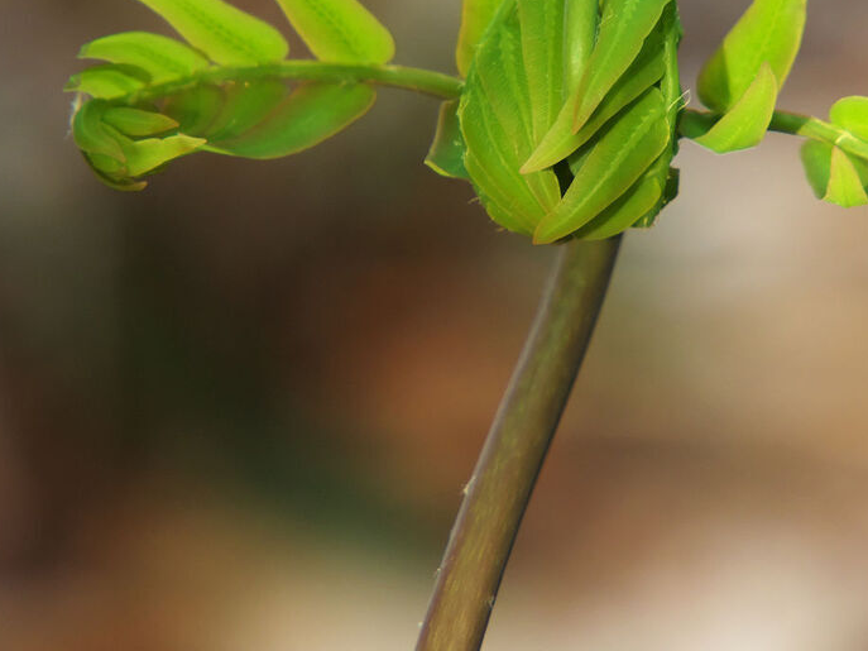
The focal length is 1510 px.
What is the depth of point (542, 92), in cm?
15.0
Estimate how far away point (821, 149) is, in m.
0.167
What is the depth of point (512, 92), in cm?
15.2
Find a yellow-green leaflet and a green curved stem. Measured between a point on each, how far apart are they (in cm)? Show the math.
Yellow-green leaflet: at (766, 13), depth ≈ 16.4 cm
Green curved stem: at (311, 73), depth ≈ 17.9 cm
Difference in the image plane ≈ 5.2 cm
Depth difference = 17.9 − 16.4 = 1.5 cm
Straight-line distance = √(difference in the image plane² + depth difference²) = √(5.2² + 1.5²) = 5.4 cm
